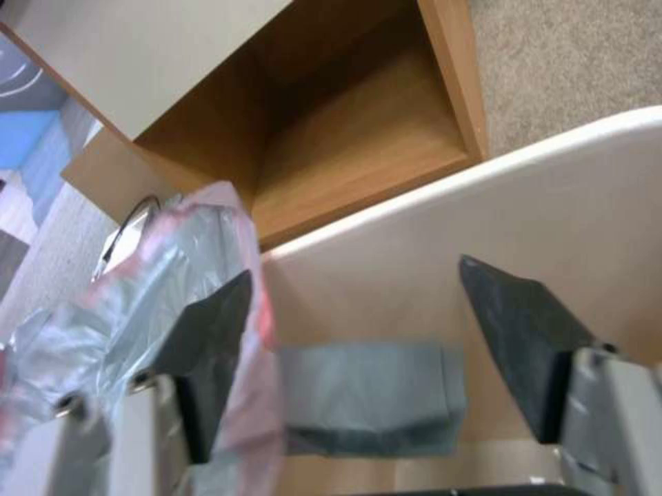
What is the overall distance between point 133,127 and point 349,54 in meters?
0.38

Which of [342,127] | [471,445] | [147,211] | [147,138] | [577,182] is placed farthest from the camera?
[147,211]

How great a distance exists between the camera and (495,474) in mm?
315

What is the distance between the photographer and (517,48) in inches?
20.43

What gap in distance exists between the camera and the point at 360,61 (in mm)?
602

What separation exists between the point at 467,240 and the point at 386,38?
19.00 inches

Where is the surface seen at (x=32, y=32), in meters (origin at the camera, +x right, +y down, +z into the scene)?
(-0.313, -0.170, 0.349)

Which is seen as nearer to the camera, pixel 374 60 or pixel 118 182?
pixel 374 60

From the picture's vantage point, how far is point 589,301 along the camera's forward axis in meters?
0.19

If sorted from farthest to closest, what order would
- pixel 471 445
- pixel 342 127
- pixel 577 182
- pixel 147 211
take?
pixel 147 211, pixel 342 127, pixel 471 445, pixel 577 182

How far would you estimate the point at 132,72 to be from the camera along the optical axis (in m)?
0.37

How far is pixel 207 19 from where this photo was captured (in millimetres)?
325

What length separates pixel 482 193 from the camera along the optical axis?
168 millimetres

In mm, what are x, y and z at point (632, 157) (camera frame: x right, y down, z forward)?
(127, -29, 142)

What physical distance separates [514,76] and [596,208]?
1.355 ft

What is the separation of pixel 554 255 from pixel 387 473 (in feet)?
0.88

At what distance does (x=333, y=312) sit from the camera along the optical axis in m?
0.24

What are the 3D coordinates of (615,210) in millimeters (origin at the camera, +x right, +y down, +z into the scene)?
(133, -14, 158)

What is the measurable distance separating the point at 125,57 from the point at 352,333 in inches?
13.08

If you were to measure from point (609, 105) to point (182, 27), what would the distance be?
1.612ft

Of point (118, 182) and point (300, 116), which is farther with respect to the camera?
point (118, 182)

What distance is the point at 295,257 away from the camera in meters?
0.22
